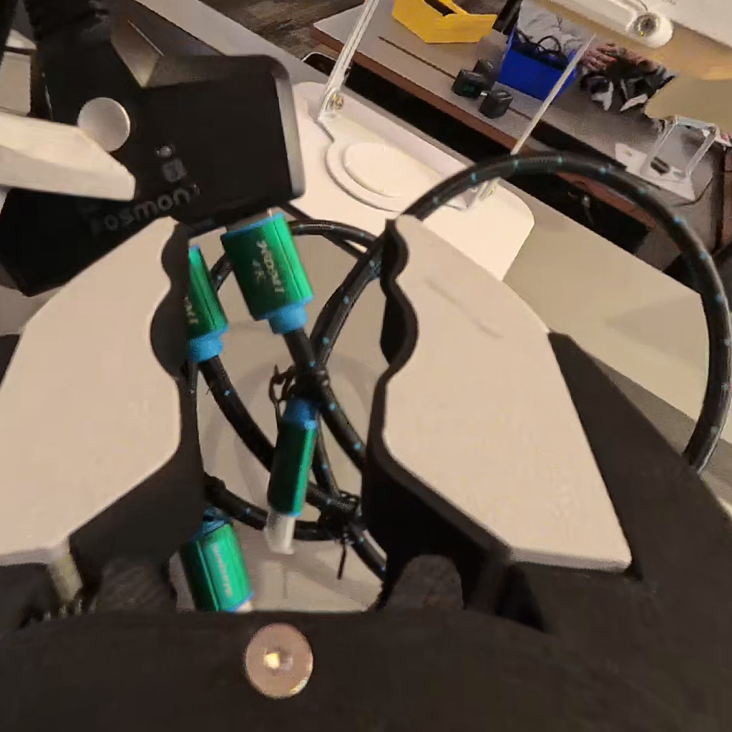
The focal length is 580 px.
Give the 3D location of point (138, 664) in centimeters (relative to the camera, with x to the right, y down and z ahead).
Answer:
(-2.0, 2.5, 5.3)

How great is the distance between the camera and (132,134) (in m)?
0.137

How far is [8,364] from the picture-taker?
3.20 inches

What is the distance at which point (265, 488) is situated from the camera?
257mm

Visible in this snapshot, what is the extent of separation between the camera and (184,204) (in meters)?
0.146

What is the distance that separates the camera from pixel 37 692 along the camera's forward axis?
0.050 meters

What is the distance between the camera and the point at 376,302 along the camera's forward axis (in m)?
0.346

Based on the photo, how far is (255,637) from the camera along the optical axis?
56 mm

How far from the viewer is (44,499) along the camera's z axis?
0.067 meters

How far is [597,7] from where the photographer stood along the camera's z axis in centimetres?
31.5
